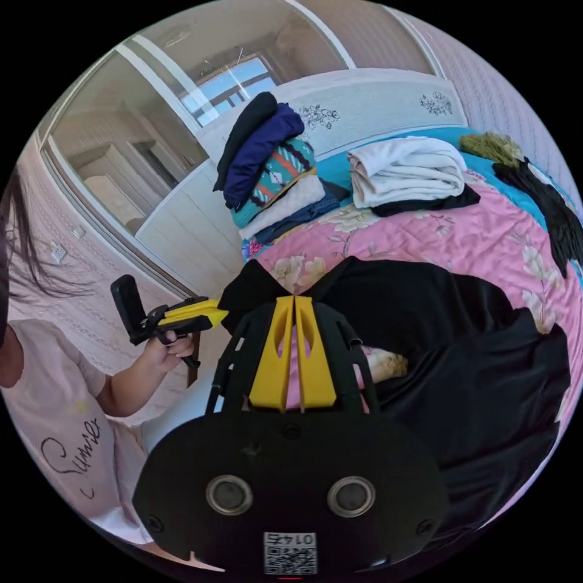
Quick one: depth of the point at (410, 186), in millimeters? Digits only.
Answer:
313
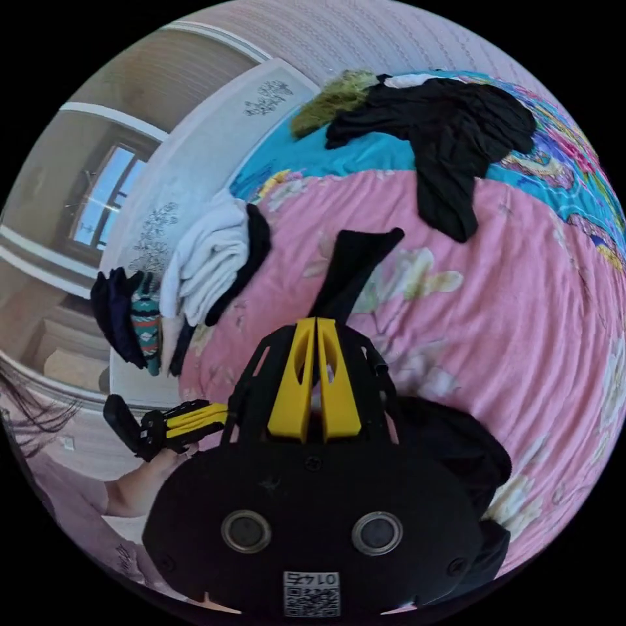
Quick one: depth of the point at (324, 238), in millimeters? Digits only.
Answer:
302
